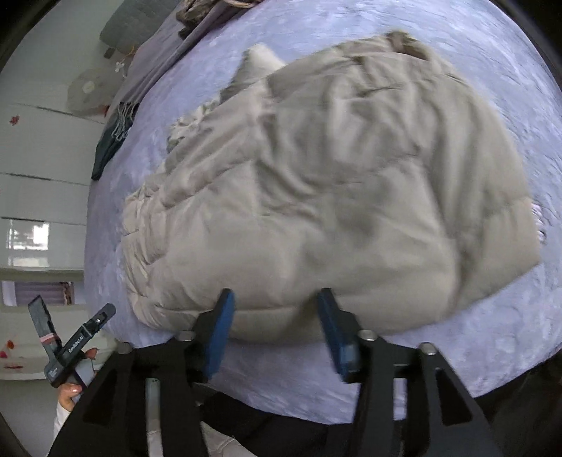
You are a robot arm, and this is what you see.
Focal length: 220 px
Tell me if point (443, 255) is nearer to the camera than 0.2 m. Yep.
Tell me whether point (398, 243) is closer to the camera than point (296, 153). Yep.
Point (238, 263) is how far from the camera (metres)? I'd say 0.164 m.
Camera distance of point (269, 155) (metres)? It's 0.163 m away.
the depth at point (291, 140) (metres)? Point (291, 140) sits about 0.151 m away.
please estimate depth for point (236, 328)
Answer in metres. 0.169 m or so.
